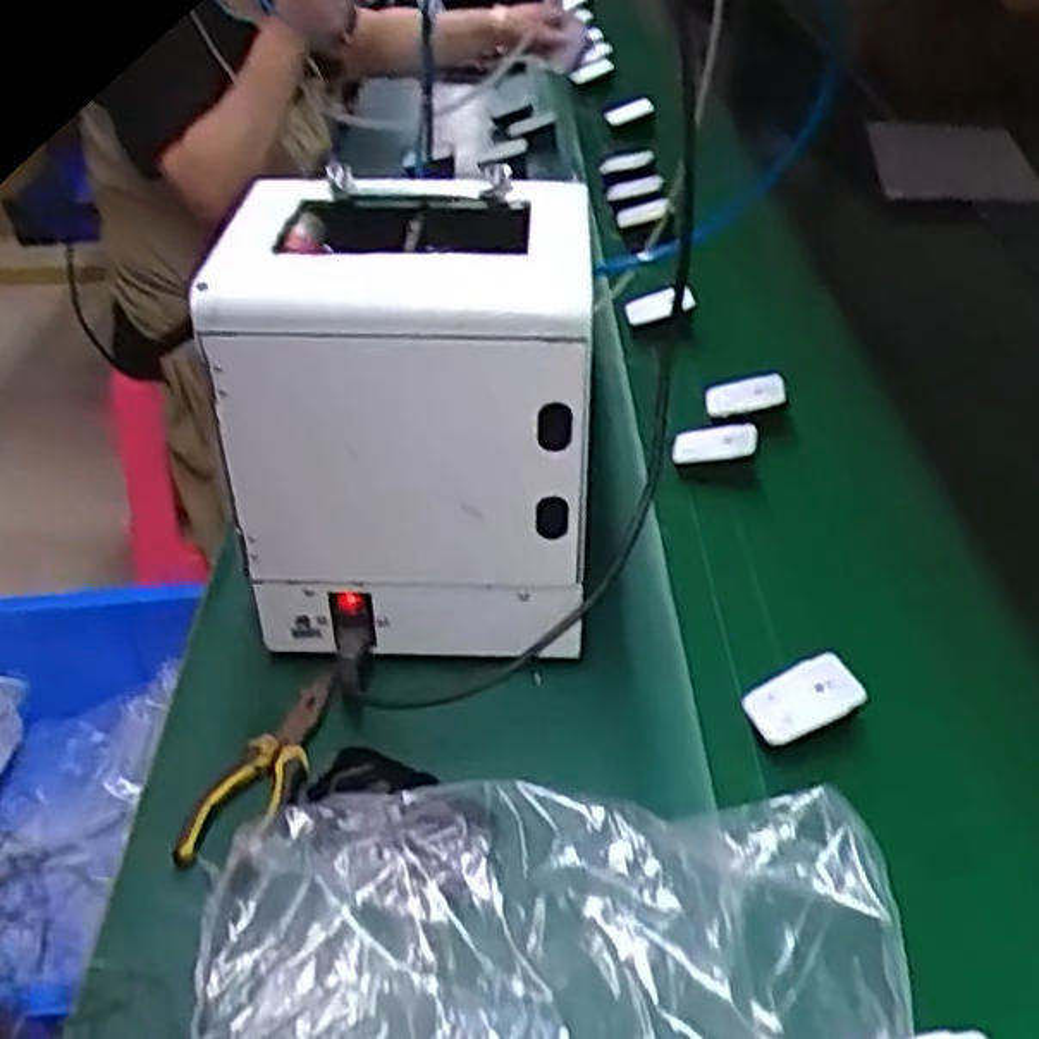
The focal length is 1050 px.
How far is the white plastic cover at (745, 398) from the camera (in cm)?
92.6
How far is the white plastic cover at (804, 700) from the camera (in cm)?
65.5
